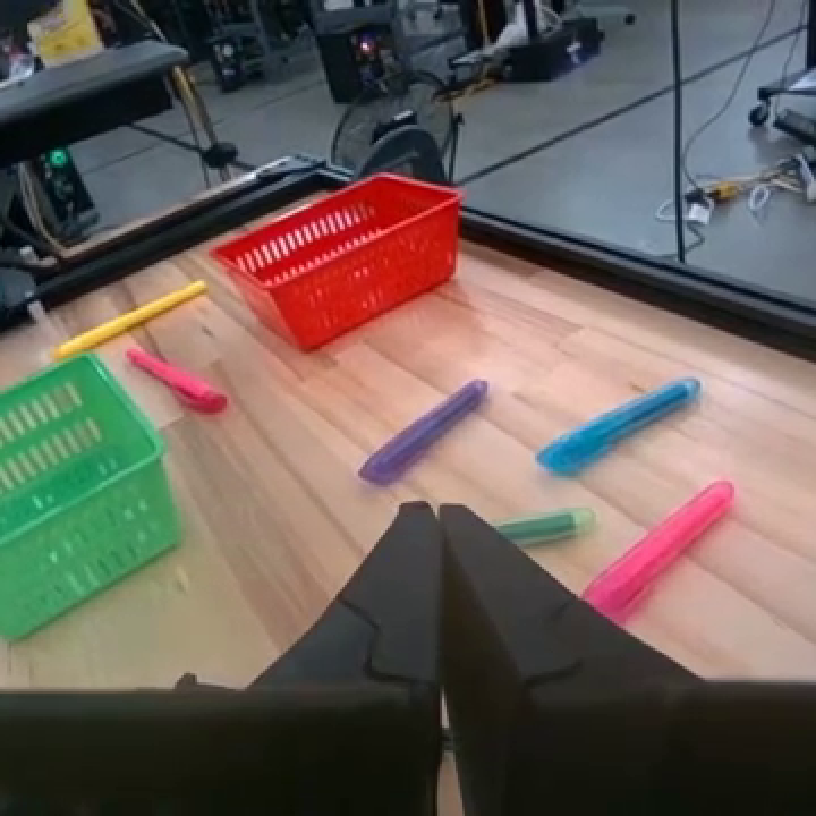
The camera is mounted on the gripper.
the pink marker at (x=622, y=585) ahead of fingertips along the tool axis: 12.7 centimetres
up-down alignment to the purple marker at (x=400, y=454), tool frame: 8.9 centimetres down
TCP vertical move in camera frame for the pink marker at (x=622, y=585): down
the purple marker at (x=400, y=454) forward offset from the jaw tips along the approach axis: 23.3 centimetres
